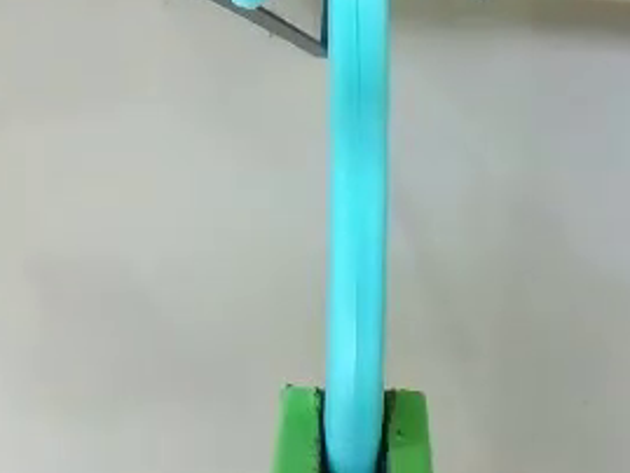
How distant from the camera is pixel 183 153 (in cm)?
40.9

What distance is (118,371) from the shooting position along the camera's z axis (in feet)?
1.428

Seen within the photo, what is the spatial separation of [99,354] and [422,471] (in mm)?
339

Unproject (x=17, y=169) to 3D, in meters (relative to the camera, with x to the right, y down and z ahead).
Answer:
(-0.163, -0.036, 0.448)

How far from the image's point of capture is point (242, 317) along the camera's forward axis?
406 millimetres

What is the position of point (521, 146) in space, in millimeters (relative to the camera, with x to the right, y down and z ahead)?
(87, -37, 350)

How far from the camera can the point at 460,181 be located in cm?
36.2

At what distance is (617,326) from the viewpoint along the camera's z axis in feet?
1.122

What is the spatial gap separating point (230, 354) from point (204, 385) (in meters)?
0.023

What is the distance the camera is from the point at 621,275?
33.9 centimetres

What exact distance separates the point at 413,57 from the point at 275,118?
0.070 metres

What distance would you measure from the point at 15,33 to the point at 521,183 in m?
0.281

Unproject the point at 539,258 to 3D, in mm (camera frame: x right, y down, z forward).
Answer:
(94, 10, 351)

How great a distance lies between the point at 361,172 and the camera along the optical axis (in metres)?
0.134

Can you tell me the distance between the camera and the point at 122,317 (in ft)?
1.415

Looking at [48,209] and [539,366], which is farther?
[48,209]

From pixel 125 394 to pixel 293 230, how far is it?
0.131 metres

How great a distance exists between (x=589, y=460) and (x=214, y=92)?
0.788ft

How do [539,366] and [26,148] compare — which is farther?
[26,148]

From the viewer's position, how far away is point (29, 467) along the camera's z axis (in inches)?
18.40
